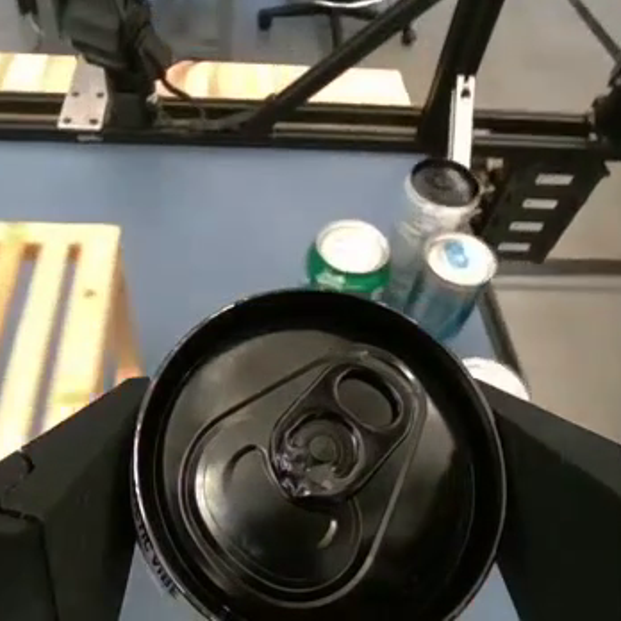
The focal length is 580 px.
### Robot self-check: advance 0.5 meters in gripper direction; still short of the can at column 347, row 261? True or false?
false

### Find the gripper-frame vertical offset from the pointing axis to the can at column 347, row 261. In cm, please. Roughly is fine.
down 6

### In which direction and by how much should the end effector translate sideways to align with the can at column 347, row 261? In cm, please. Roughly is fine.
right 6

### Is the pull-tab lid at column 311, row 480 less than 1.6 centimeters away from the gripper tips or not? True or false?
false

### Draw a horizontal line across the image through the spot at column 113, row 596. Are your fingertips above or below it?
above

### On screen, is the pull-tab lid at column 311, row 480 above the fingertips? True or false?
false

